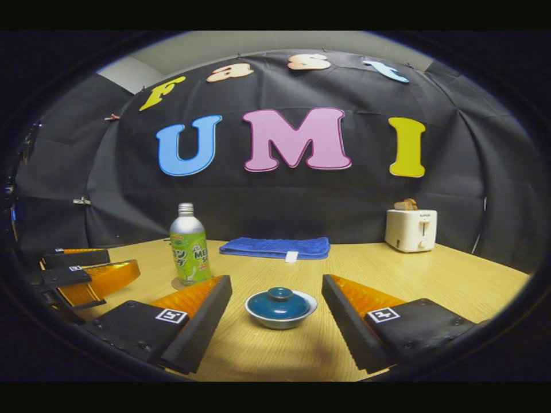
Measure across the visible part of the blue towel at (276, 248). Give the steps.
True size: about 36.8 cm
Edge pixels: (220, 248), (329, 248)
Apparent size = 329 - 220 = 109 px
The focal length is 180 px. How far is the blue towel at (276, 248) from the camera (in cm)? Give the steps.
Depth = focal length * true size / apparent size = 180 * 36.8 / 109 = 60.8 cm
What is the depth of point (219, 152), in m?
0.64
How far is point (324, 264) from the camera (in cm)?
47.1
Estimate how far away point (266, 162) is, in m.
0.63
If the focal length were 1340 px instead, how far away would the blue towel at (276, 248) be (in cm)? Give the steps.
Depth = focal length * true size / apparent size = 1340 * 36.8 / 109 = 452.4 cm
